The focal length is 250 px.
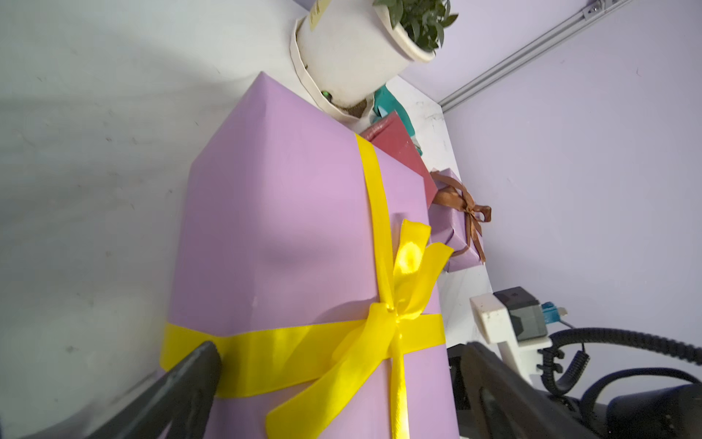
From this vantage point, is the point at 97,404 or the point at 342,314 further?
the point at 97,404

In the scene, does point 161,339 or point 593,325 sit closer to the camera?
point 161,339

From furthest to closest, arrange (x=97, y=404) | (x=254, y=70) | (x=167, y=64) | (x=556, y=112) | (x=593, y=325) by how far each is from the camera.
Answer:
(x=556, y=112) > (x=593, y=325) > (x=254, y=70) > (x=167, y=64) > (x=97, y=404)

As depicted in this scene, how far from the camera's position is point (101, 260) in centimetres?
16.8

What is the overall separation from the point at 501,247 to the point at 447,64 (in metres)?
0.500

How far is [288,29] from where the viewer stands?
0.362 metres

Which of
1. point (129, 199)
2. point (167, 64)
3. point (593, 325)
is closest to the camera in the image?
point (129, 199)

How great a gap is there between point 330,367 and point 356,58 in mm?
324

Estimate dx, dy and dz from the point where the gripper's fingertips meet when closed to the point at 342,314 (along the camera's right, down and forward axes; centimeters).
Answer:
(-0.2, -0.6, 2.3)

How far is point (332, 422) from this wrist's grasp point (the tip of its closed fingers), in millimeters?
30

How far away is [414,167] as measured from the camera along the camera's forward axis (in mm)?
360

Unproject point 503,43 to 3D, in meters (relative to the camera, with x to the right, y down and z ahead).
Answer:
(0.399, -0.409, 0.619)

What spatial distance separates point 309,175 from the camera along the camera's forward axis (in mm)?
128

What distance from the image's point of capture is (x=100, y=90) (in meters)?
0.191

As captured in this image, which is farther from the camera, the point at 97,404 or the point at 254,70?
the point at 254,70

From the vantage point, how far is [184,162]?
0.220 m

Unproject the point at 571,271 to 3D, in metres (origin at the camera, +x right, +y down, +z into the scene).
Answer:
(0.561, 0.128, 0.608)

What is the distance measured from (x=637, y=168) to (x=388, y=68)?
0.620m

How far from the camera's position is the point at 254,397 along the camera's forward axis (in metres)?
0.088

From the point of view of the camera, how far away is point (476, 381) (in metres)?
0.089

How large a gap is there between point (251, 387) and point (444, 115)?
90.5 cm

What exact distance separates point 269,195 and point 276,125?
0.037m

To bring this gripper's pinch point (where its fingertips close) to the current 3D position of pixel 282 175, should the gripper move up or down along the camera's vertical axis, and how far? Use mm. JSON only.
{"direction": "up", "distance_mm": 69}

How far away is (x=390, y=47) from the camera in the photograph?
0.955 ft

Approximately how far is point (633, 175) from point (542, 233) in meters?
0.202

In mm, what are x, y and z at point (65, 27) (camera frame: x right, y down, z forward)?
(-213, -135, 186)

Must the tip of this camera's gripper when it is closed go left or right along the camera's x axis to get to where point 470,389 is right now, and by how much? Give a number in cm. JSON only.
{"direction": "right", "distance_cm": 4.7}
